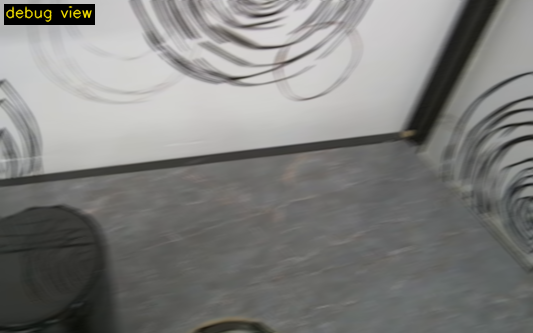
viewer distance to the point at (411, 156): 642 mm
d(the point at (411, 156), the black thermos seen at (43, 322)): 590 mm
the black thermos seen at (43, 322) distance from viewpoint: 144 mm
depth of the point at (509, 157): 591 mm
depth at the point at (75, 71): 441 mm
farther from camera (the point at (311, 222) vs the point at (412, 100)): the point at (412, 100)
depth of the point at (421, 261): 500 mm
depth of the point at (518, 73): 564 mm
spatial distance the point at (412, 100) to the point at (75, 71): 533 mm
